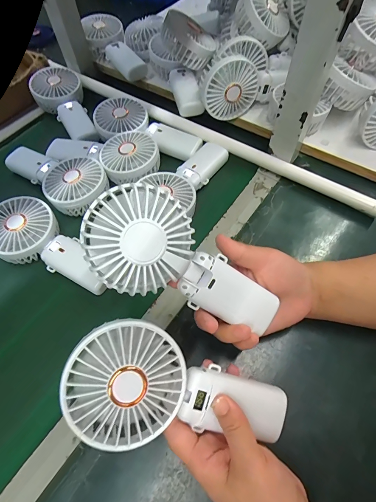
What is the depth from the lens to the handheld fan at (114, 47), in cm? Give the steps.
Opposite edges: (92, 14), (133, 82)
Actual span across the view ≈ 15.0 cm
Apparent span = √((133 - 92)² + (82 - 14)²) = 79 px
Focal length ≈ 290 px
Depth = focal length · actual span / apparent span = 290 · 15.0 / 79 = 55.1 cm
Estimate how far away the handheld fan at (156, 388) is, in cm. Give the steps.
Opposite edges: (59, 396), (287, 397)
Actual span across the view ≈ 18.1 cm
Apparent span = √((287 - 59)² + (397 - 396)²) = 228 px
Depth = focal length · actual span / apparent span = 290 · 18.1 / 228 = 23.0 cm
